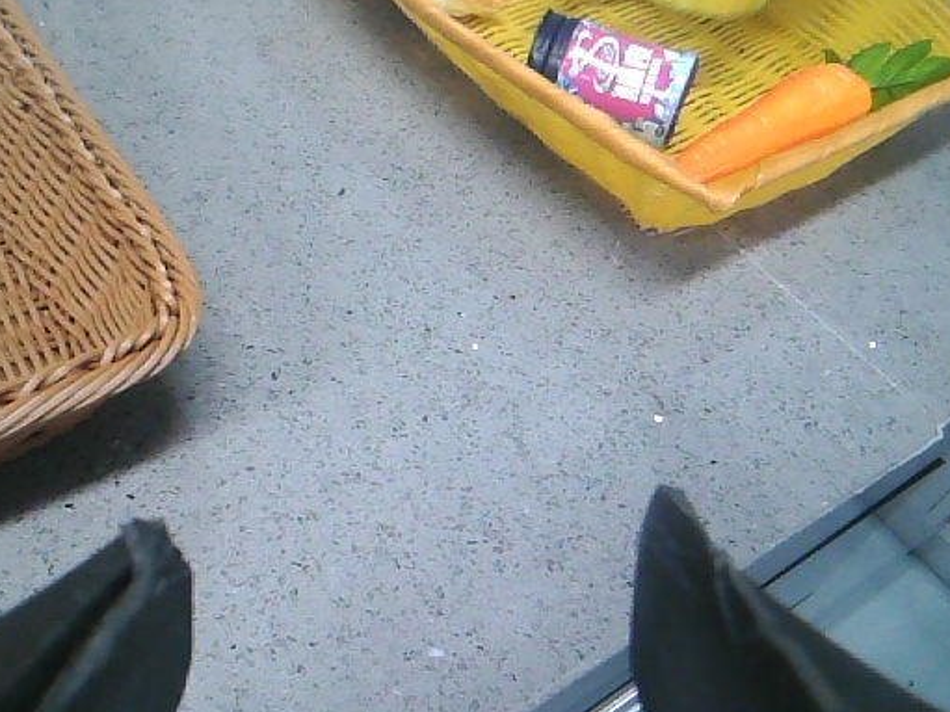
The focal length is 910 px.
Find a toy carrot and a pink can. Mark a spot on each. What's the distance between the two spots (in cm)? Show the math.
Toy carrot: at (789, 119), depth ≈ 44.7 cm
Pink can: at (612, 73), depth ≈ 43.9 cm
Difference across the image ≈ 8.9 cm
Depth difference = 44.7 − 43.9 = 0.8 cm
Straight-line distance = √(difference across the image² + depth difference²) = √(8.9² + 0.8²) = 8.9 cm
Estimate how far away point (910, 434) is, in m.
0.382
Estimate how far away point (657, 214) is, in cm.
40.1
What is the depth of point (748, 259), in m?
0.439
